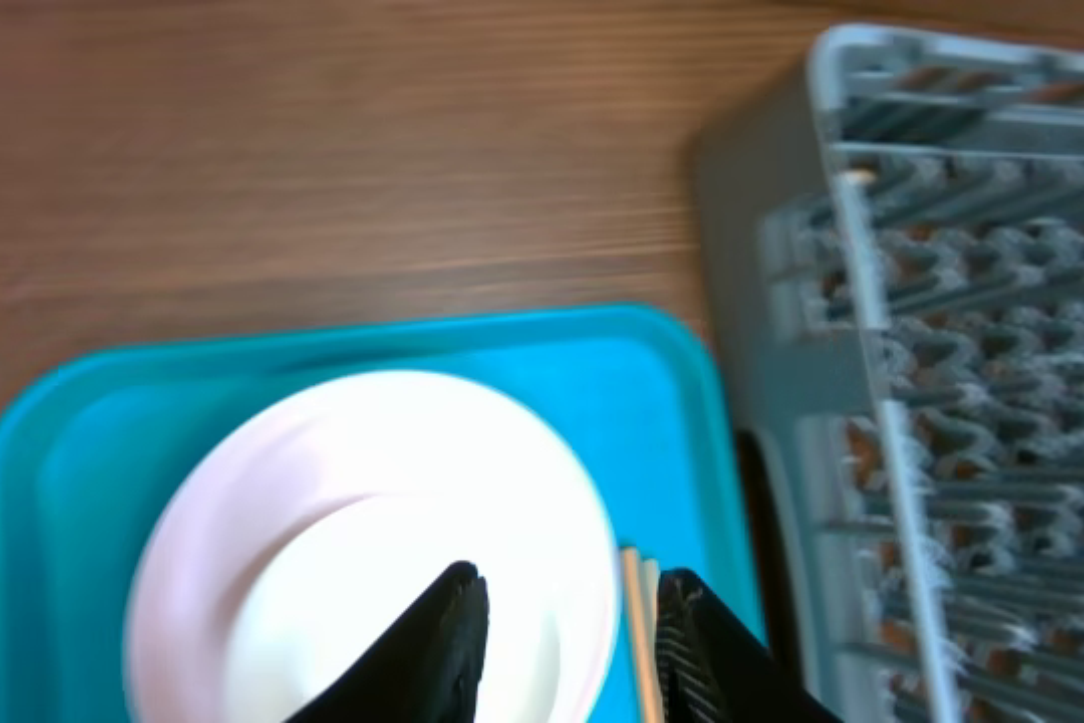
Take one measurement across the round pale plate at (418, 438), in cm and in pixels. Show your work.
Physical size: about 18.1 cm
Opposite edges: (147, 547), (613, 547)
Size in pixels = 613 - 147 = 466 px
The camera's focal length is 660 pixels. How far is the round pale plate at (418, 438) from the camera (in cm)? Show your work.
Distance from the camera = focal length * physical size / size in pixels = 660 * 18.1 / 466 = 25.6 cm
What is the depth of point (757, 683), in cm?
6.1
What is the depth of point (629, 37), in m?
0.366
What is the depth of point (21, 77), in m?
0.262
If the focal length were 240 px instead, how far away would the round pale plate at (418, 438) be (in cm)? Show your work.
Distance from the camera = focal length * physical size / size in pixels = 240 * 18.1 / 466 = 9.3 cm
